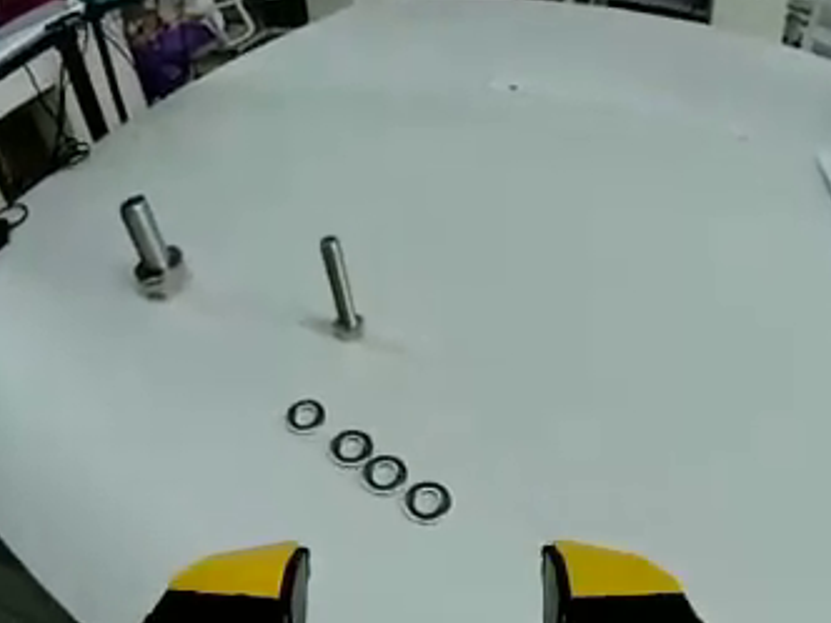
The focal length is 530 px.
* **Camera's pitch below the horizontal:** 43 deg
